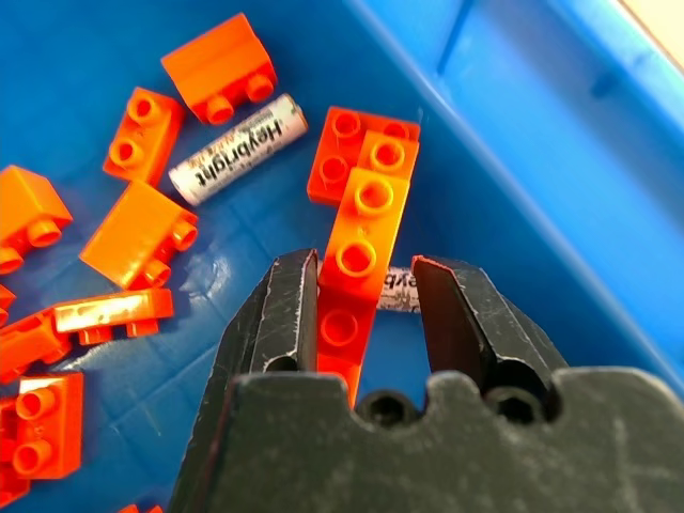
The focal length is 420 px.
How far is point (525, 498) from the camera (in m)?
0.042
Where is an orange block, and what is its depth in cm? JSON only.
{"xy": [358, 241], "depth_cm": 10.0}
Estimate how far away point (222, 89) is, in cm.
13.7
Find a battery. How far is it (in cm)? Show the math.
Location: (398, 290)
Edge pixels: (398, 311), (402, 267)
Size in pixels = sqrt((402 - 398)^2 + (311 - 267)^2) = 44 px
Actual size ≈ 1.4 cm
Distance = focal length * actual size / size in pixels = 420 * 1.4 / 44 = 13.4 cm
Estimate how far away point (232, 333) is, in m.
0.072
